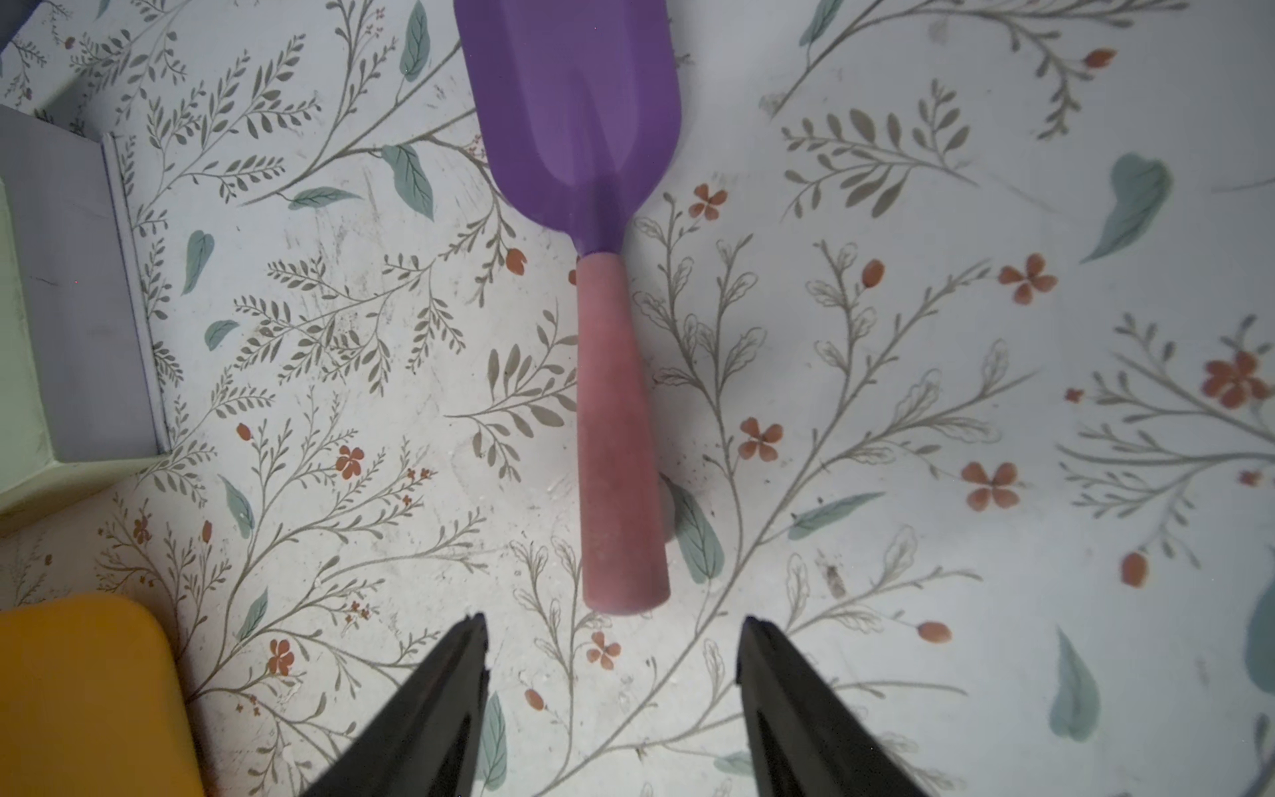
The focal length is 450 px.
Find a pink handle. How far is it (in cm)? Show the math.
Pixel: (621, 527)
Edge pixels: (577, 435), (650, 431)
Size in pixels = √((650 - 577)² + (435 - 431)²) = 73 px
Actual size ≈ 2.2 cm
Distance = focal length · actual size / size in pixels = 450 · 2.2 / 73 = 13.6 cm
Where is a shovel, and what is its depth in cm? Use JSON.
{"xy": [573, 73], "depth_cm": 15.4}
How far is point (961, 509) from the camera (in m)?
0.128
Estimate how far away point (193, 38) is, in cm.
23.0
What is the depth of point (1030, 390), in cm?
12.4
